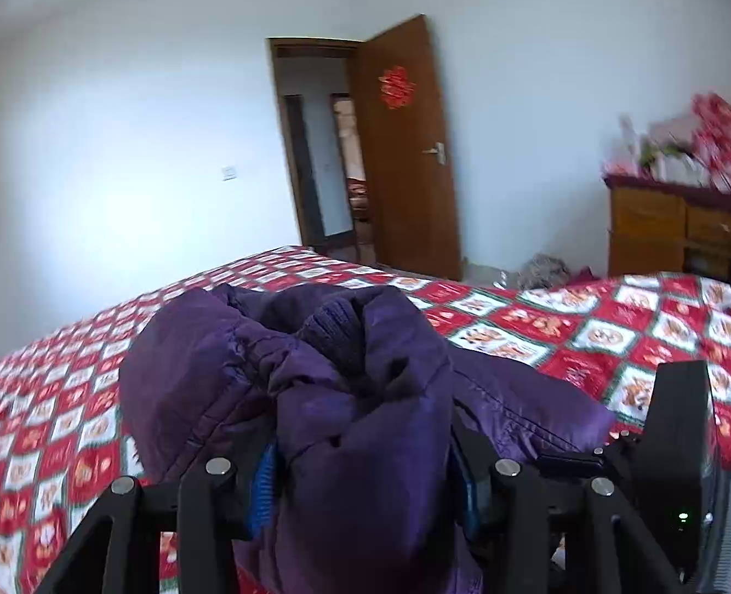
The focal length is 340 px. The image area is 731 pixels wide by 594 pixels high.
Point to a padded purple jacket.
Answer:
[357,401]

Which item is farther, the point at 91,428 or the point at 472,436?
the point at 91,428

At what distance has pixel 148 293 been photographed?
1.147 meters

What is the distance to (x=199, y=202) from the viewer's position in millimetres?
1969

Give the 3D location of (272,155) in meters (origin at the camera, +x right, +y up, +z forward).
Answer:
(-0.662, 1.021, 2.200)

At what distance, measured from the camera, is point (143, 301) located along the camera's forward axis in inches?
40.98

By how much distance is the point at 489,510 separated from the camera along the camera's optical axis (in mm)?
63

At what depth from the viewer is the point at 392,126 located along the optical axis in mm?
2374

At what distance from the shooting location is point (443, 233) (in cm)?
238.4

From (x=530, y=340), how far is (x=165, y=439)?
0.463 m

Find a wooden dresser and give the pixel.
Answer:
(685, 233)

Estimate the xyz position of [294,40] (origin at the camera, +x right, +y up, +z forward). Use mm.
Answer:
(-532, 1989, 1999)

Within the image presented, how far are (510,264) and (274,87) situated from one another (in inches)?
82.14

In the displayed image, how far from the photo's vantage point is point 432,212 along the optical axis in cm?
239.9

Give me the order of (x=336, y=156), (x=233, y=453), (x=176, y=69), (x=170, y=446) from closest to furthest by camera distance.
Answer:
(x=233, y=453), (x=170, y=446), (x=176, y=69), (x=336, y=156)

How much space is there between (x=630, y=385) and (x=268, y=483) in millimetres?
384

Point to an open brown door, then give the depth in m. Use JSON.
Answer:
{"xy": [407, 154], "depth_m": 2.364}

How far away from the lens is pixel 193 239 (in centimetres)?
199.2

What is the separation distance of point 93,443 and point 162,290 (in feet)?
3.076

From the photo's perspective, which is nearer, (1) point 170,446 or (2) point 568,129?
(1) point 170,446
